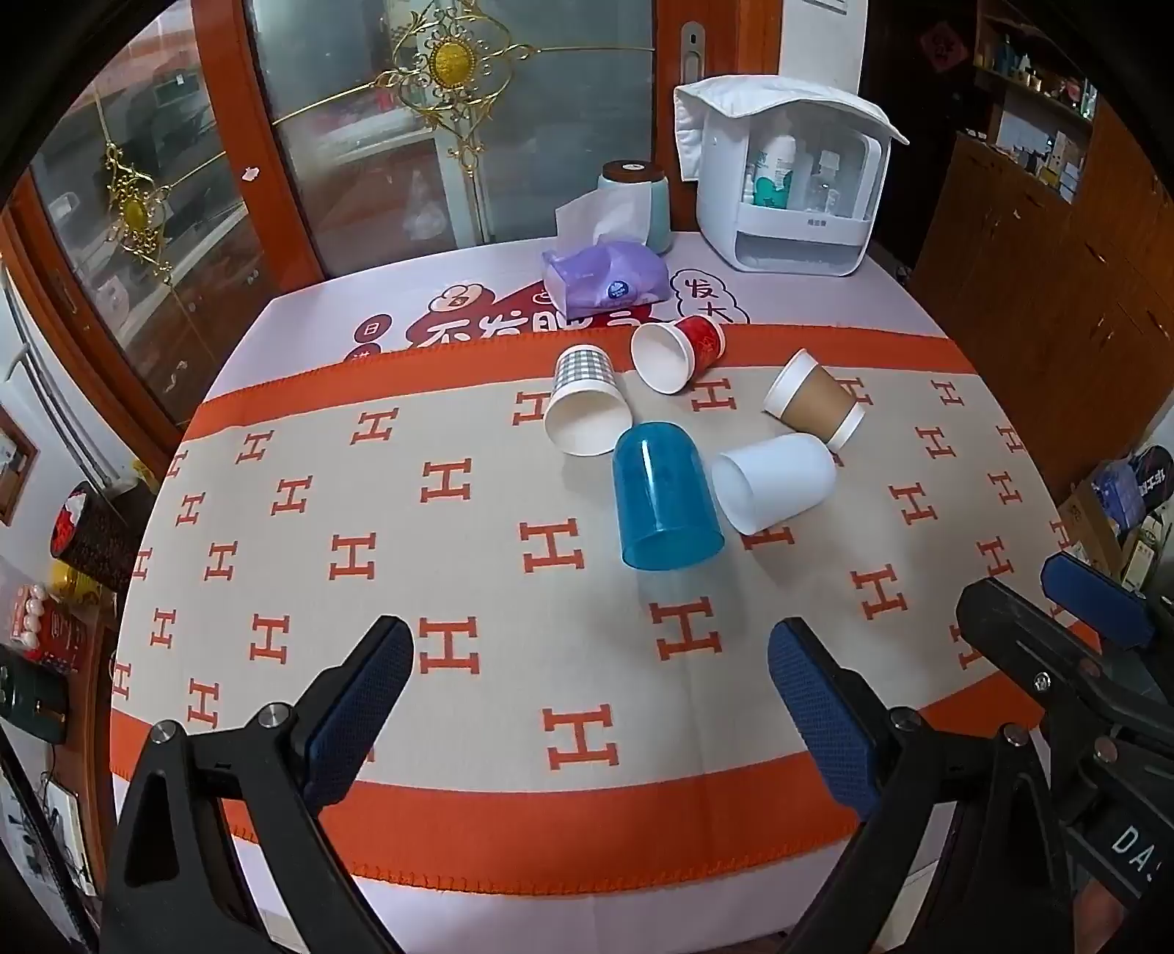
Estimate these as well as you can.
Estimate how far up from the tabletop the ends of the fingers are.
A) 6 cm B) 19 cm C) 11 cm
B) 19 cm
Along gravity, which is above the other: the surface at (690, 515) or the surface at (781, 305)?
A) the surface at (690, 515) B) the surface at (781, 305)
A) the surface at (690, 515)
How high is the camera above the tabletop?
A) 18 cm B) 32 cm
B) 32 cm
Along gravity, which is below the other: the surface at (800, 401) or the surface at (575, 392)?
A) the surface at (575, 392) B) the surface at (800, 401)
B) the surface at (800, 401)
